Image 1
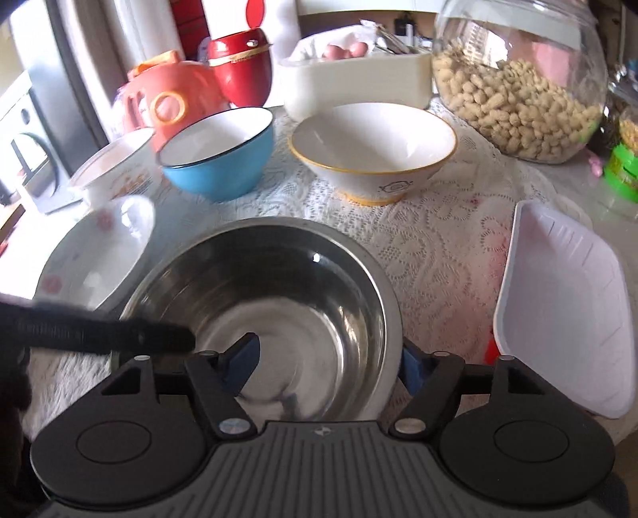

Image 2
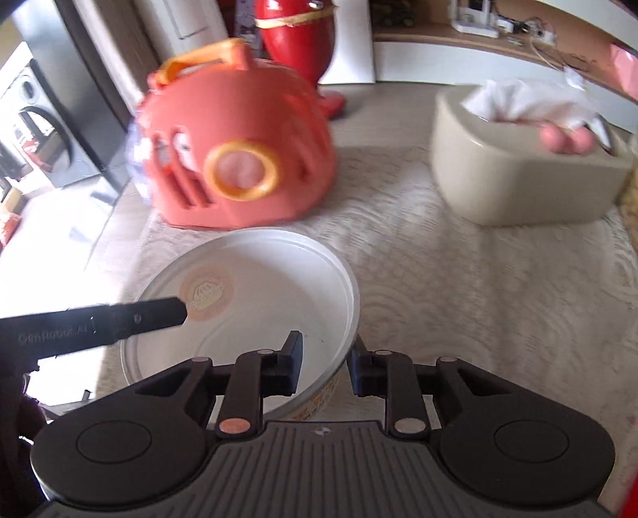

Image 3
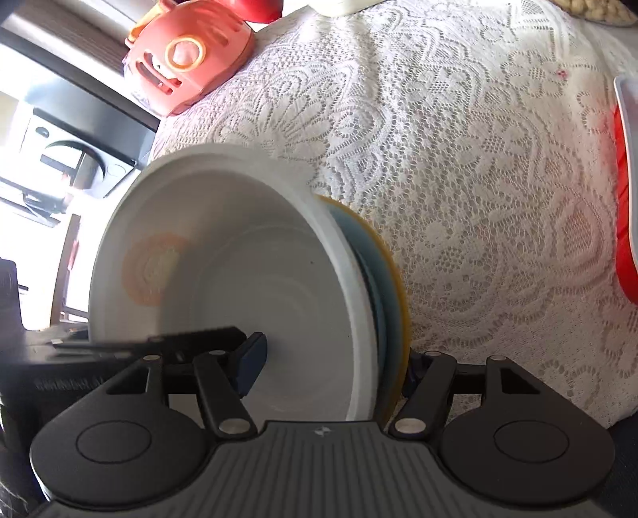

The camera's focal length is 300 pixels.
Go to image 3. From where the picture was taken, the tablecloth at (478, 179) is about 171 millimeters away.
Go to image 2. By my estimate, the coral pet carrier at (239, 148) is 215 millimeters from the camera.
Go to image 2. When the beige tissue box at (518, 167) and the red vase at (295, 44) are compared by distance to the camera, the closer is the beige tissue box.
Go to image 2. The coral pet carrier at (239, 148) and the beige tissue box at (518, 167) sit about 227 millimeters from each other.
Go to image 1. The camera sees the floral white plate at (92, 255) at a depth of 287 millimeters.
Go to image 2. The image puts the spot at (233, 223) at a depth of 293 millimeters.
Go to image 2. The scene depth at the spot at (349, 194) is 301 millimeters.
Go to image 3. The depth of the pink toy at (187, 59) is 308 millimeters.
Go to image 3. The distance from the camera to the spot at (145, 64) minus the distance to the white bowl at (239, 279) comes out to 154 millimeters.
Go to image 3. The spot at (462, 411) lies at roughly 133 millimeters from the camera.
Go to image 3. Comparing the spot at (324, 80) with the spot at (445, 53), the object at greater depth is the spot at (324, 80).
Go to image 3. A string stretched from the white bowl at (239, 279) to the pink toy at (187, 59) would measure 370 millimeters.
